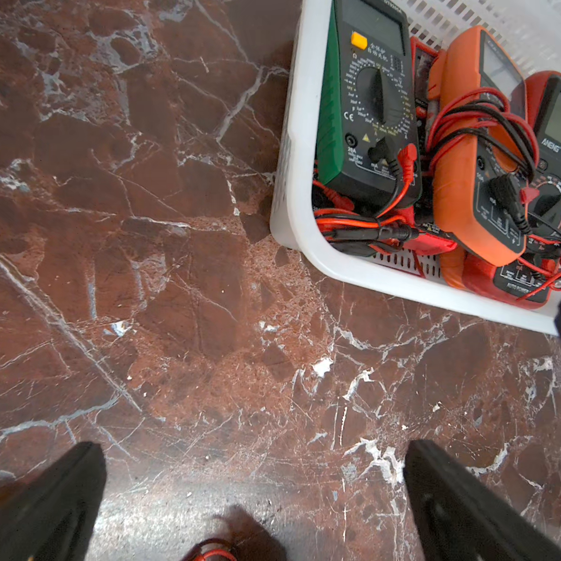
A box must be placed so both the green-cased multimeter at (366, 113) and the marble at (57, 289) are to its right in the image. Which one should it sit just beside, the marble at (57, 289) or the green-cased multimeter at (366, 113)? the marble
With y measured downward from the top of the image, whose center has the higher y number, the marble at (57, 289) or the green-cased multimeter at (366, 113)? the marble
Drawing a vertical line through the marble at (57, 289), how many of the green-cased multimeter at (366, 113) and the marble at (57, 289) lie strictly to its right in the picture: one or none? one
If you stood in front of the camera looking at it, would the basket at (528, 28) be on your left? yes
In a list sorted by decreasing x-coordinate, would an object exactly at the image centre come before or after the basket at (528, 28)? after
